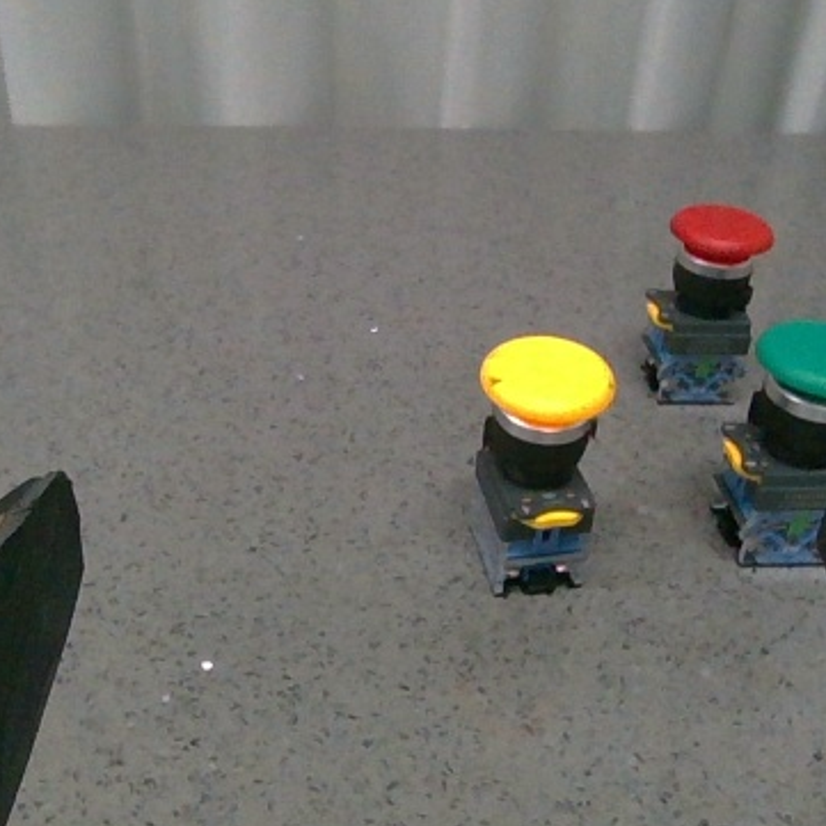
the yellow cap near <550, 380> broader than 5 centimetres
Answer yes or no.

No

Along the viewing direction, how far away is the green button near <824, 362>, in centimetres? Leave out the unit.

27.1

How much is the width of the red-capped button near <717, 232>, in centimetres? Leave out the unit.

3.6

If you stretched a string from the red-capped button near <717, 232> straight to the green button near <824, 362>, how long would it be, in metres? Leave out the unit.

0.088

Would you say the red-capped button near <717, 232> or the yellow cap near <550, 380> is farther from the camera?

red-capped button

